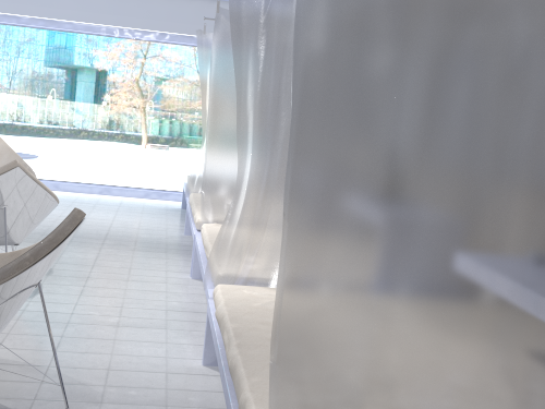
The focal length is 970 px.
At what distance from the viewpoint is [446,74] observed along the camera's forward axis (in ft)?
7.52

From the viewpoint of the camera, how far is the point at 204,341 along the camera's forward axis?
4505 millimetres

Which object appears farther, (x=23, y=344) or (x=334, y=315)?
(x=23, y=344)

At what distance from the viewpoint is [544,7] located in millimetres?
2288

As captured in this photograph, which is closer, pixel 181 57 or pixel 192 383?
pixel 192 383

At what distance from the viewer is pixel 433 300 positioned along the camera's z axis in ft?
7.58

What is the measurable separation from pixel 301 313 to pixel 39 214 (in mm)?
4028

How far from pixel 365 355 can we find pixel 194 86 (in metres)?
11.2

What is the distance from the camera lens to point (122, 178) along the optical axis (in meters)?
13.3

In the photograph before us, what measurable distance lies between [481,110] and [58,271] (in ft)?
15.3

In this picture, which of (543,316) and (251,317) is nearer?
(543,316)

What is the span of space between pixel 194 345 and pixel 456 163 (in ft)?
9.17

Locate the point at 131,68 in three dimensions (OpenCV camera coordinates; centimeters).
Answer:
(-191, -185, 1320)

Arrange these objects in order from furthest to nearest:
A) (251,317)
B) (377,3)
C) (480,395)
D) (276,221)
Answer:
(276,221)
(251,317)
(480,395)
(377,3)

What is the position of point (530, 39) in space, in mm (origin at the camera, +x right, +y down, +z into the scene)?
(626, -399, 2299)

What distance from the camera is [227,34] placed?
6572 millimetres

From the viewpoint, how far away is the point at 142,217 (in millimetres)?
9866

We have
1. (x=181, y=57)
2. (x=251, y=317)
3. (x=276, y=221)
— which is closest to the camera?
(x=251, y=317)

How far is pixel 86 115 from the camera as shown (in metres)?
13.2

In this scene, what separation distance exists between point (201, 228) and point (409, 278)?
4.29m

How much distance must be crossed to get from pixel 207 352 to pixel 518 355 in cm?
231

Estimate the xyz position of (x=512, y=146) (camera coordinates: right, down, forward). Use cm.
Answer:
(59, -14, 232)

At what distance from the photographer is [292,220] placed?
2.28m
